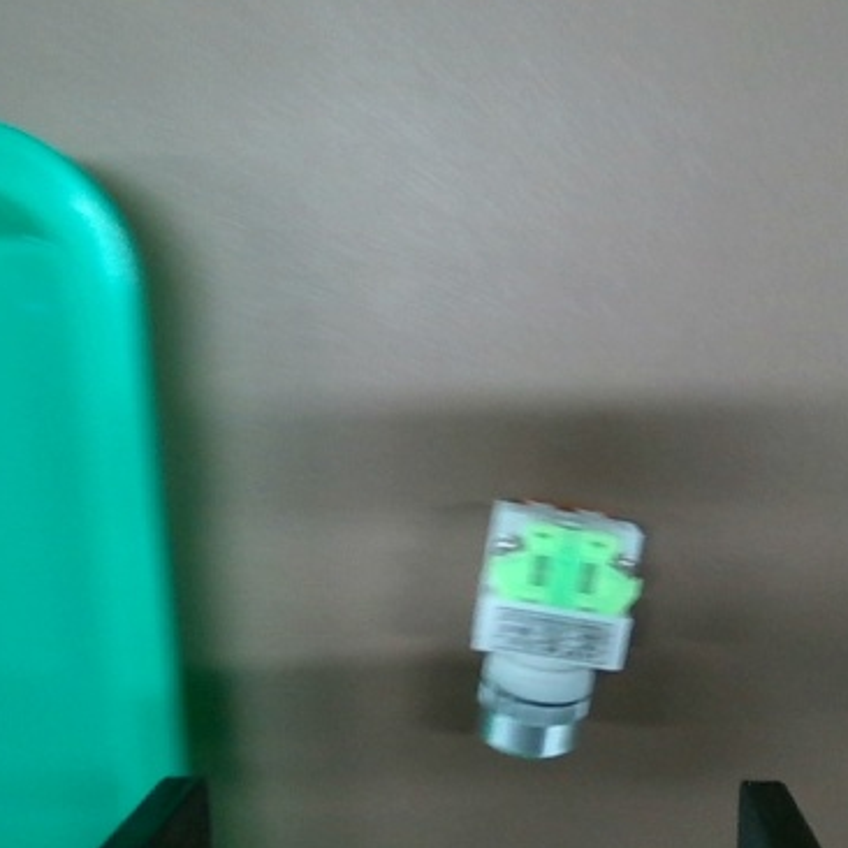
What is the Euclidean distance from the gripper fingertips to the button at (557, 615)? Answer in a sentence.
The button at (557, 615) is 68 mm away.
